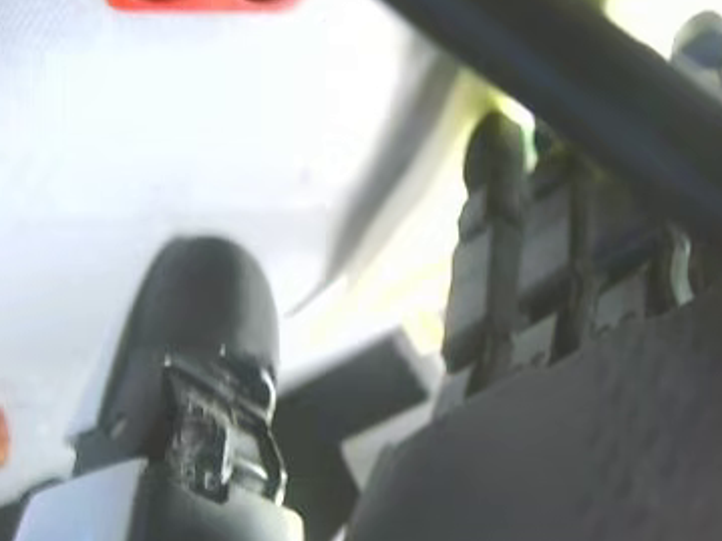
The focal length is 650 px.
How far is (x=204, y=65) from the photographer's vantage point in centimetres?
15.5

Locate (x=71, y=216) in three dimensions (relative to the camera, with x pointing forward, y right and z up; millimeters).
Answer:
(203, -80, 16)

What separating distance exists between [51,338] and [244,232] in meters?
0.100

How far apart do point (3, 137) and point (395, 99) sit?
0.335 feet

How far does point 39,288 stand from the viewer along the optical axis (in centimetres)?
24.7

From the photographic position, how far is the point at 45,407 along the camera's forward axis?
0.419 meters

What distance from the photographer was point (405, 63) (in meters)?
0.185

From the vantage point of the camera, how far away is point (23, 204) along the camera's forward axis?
188mm

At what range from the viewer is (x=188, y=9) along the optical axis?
0.402ft

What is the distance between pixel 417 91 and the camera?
0.203 metres

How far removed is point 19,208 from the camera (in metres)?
0.188

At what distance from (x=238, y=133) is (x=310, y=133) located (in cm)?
2.5

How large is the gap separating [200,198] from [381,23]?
91mm

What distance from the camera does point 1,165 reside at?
0.167m

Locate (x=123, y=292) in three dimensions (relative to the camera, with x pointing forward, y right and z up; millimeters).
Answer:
(283, -92, -8)

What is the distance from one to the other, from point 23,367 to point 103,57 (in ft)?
0.741

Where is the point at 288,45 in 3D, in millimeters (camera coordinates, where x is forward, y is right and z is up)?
(158, -17, 53)
